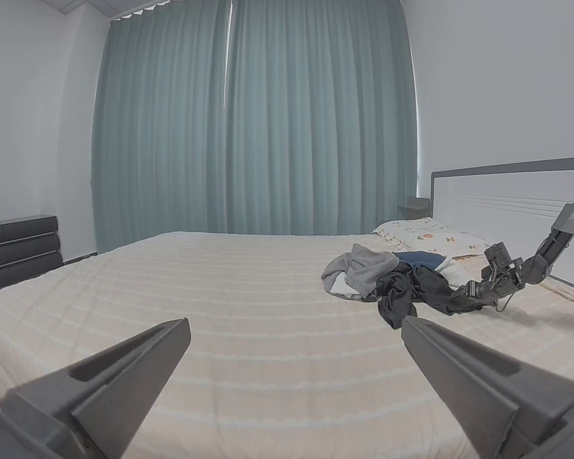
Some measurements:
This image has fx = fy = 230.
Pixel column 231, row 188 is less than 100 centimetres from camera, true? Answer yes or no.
No.

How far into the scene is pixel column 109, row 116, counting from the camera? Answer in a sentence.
Its depth is about 195 centimetres.

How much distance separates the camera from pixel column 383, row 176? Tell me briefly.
Estimated at 185 centimetres.

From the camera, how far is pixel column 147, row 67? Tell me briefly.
Roughly 182 centimetres.

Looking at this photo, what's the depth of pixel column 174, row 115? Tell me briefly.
Looks like 189 centimetres.

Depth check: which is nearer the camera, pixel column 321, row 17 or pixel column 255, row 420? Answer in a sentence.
It looks like pixel column 255, row 420 is nearer.

